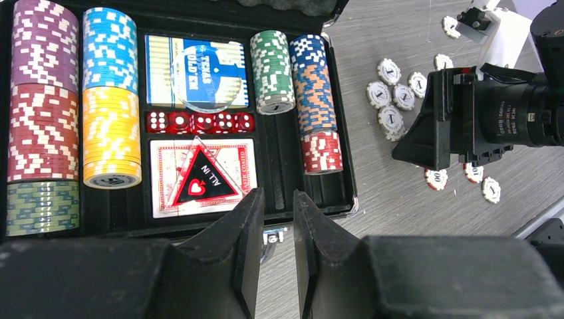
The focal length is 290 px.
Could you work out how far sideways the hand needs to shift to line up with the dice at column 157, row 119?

Should be 10.3 centimetres left.

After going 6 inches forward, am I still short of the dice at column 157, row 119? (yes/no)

no

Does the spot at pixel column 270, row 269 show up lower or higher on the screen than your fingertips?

In the shot, the spot at pixel column 270, row 269 appears lower than the fingertips.

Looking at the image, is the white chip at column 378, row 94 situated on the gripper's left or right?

Confirmed: right.

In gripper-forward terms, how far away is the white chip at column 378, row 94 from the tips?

It's 22.7 centimetres.

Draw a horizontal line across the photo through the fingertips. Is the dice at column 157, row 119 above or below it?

In the photo, the dice at column 157, row 119 is above the fingertips.

